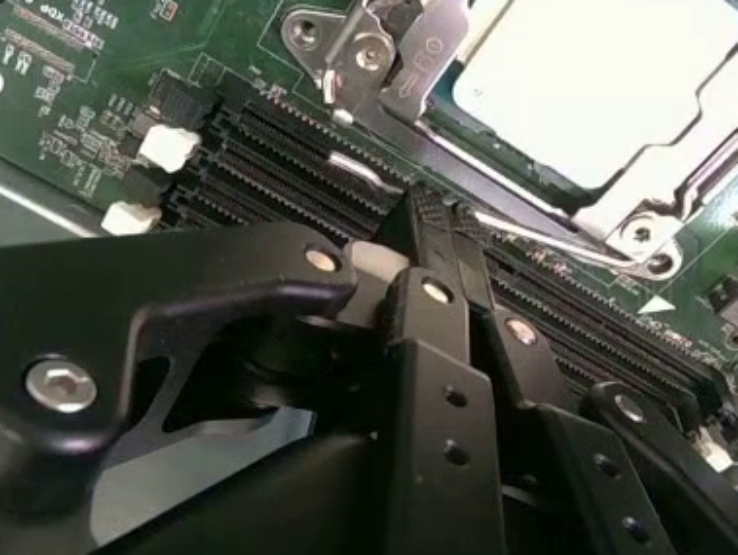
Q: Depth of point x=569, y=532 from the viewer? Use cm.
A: 8 centimeters
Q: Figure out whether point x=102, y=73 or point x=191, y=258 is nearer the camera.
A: point x=191, y=258
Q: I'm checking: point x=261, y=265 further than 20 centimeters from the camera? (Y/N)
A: N
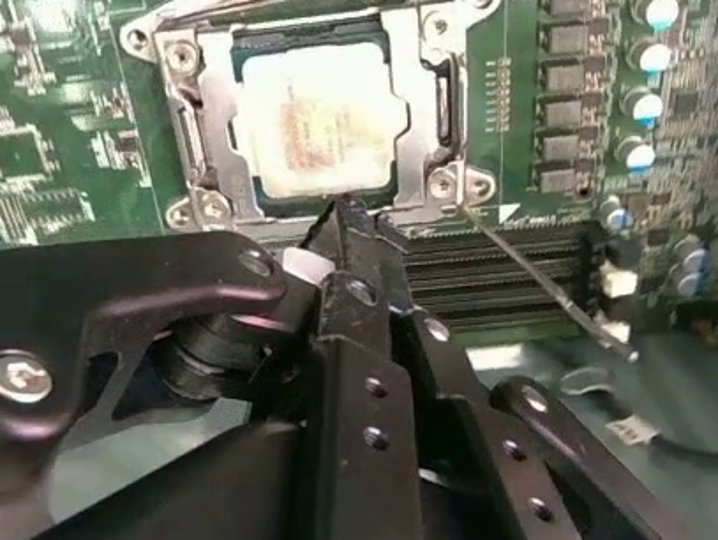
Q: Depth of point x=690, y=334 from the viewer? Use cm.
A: 25 centimeters
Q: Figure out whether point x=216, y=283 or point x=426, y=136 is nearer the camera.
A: point x=216, y=283
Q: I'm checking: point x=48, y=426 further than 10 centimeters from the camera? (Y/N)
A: N
